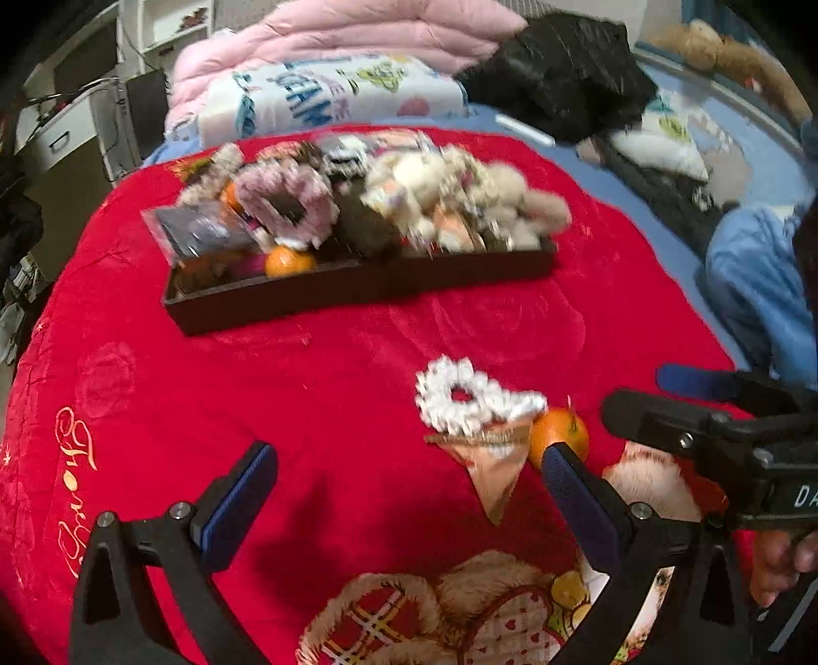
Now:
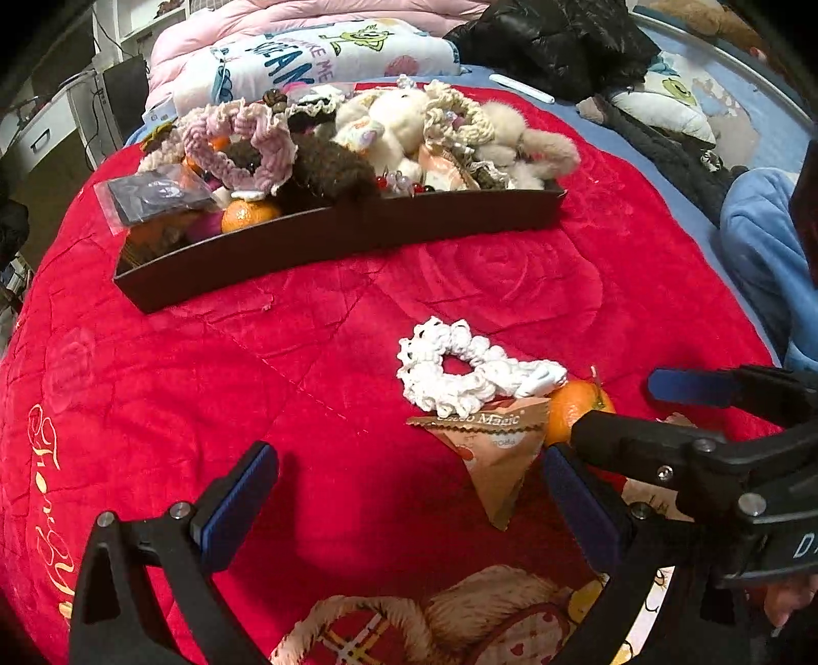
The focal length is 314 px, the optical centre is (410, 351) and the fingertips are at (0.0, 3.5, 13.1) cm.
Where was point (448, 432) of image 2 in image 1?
[456, 446]
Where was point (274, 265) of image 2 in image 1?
[309, 305]
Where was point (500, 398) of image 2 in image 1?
[496, 421]
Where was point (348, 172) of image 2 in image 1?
[382, 237]
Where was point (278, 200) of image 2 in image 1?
[316, 250]
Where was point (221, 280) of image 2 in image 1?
[262, 314]
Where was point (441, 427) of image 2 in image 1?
[451, 443]
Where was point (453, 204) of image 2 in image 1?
[462, 262]
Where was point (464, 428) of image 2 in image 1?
[469, 443]
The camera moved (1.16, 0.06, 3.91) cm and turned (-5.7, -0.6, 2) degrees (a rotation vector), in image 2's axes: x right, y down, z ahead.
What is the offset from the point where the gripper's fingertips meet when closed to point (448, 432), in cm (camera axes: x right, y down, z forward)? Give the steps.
Same point in image 1: (456, 446)
Lens distortion: too large to triangulate
Estimated depth ≈ 12.0 cm
Right of the camera = (x - centre x) · depth / focal length = (448 - 410) · 12.0 / 314 = 1.5 cm
Down from the camera = (y - centre y) · depth / focal length = (432 - 351) · 12.0 / 314 = 3.1 cm
Offset = (right, down, depth) - fingertips = (1.5, 3.1, 12.0) - (0.0, 3.5, 13.1) = (1.5, -0.4, -1.1) cm
Between the fingers? yes
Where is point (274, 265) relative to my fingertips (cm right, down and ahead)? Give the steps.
Same point in image 1: (309, 305)
Lens distortion: too large to triangulate
Estimated depth ≈ 17.0 cm
Right of the camera ≈ -8.1 cm
Down from the camera ≈ -5.1 cm
Offset = (right, down, depth) - fingertips = (-8.1, -5.1, 17.0) - (0.0, 3.5, 13.1) = (-8.1, -8.6, 3.9) cm
Between the fingers? no
